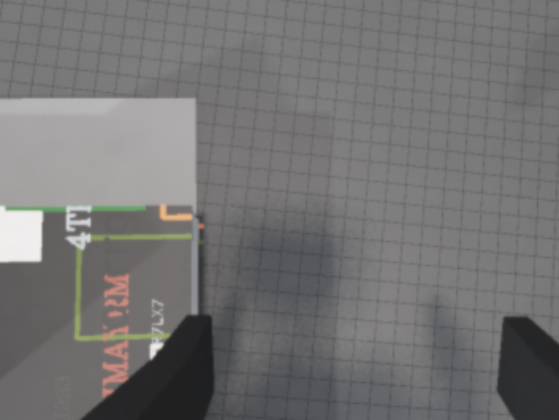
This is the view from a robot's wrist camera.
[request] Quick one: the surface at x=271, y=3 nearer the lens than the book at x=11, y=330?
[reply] No.
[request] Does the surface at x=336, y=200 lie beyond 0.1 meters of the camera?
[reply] Yes.
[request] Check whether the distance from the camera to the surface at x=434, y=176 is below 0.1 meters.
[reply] No.
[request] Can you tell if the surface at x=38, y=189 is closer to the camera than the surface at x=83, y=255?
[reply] No.
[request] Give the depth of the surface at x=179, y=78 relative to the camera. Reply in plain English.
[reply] The range from the camera to the surface at x=179, y=78 is 0.225 meters.
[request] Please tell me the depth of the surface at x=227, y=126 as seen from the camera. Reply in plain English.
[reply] The distance from the camera to the surface at x=227, y=126 comes out to 0.223 meters.
